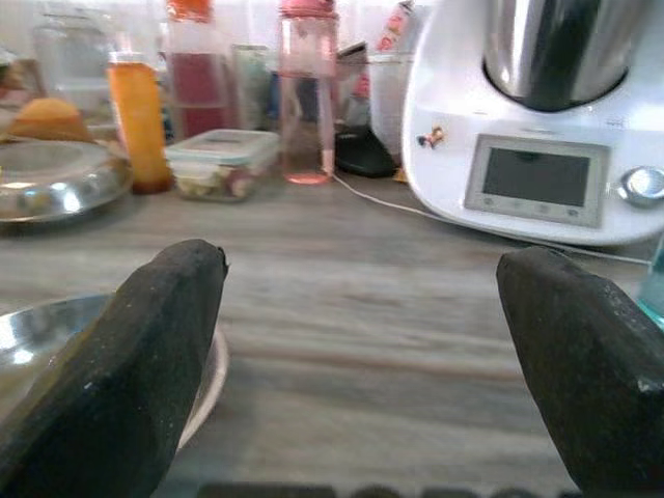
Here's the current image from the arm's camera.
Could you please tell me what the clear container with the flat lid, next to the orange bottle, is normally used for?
Storing food
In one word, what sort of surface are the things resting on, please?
Countertop
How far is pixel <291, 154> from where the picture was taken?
Approximately 0.593 metres.
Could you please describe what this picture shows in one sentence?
Two dark gripper fingers reach over a grey, streaked surface with a metal dish at the left, and behind them are bottles, a lidded food container and a white kitchen appliance with a small screen.
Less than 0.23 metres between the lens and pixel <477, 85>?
No.
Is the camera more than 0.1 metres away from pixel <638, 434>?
No.
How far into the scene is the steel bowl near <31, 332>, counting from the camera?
Approximately 0.242 metres.
